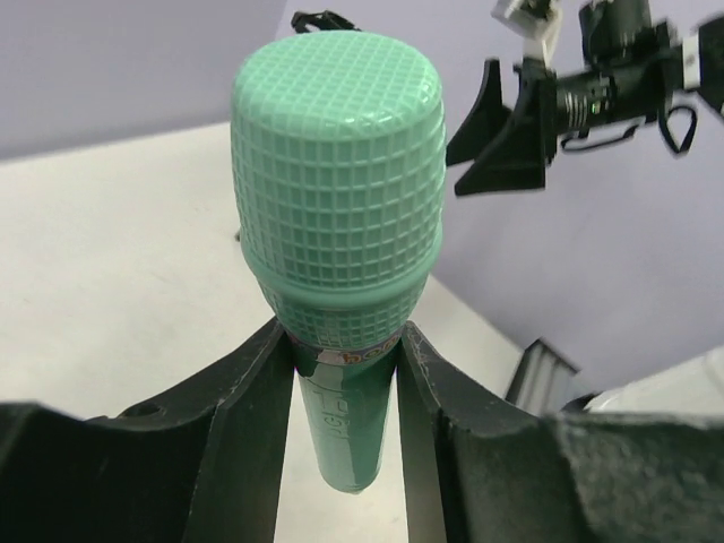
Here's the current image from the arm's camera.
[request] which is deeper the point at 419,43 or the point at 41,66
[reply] The point at 419,43.
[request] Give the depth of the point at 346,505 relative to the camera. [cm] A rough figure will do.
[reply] 46 centimeters.
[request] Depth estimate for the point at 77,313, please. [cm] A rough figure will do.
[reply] 47 centimeters.
